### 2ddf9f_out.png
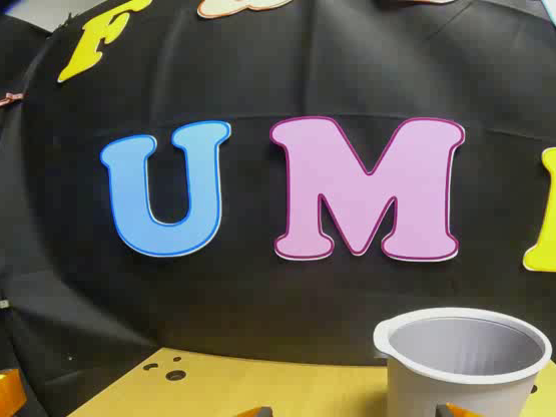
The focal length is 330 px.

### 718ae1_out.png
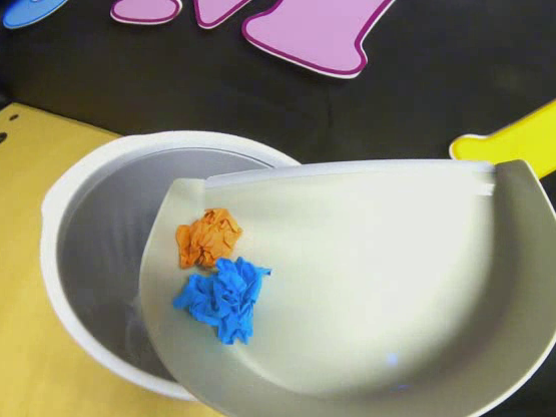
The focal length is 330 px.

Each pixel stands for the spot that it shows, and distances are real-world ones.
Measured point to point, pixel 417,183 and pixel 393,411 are 13 cm apart.
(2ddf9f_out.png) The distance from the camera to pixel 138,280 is 71 cm.
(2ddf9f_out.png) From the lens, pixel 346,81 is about 53 cm away.
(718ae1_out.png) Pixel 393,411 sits 10 cm from the camera.
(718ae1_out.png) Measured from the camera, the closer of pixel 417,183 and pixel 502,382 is pixel 502,382.
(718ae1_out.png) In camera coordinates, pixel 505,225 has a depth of 14 cm.
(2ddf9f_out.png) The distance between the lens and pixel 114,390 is 58 cm.
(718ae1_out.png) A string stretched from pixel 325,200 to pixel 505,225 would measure 10 cm.
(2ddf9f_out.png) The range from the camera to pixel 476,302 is 51 cm.
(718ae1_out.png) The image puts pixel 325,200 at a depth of 17 cm.
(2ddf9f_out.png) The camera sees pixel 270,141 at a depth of 59 cm.
